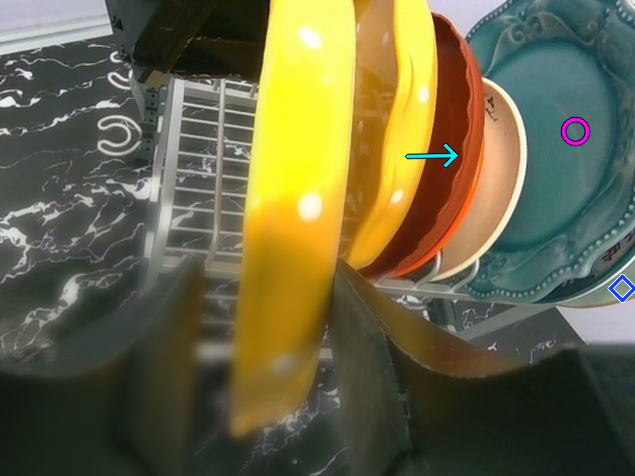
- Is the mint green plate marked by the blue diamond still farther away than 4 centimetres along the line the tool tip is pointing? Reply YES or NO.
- YES.
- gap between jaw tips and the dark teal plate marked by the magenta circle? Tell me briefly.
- 22.2 centimetres in a straight line.
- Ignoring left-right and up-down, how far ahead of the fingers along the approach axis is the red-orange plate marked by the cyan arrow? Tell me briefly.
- About 8.7 centimetres.
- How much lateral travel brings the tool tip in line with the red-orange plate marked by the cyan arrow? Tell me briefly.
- 9.5 centimetres right, more or less.
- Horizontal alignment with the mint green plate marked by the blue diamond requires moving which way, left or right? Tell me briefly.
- Confirmed: right.
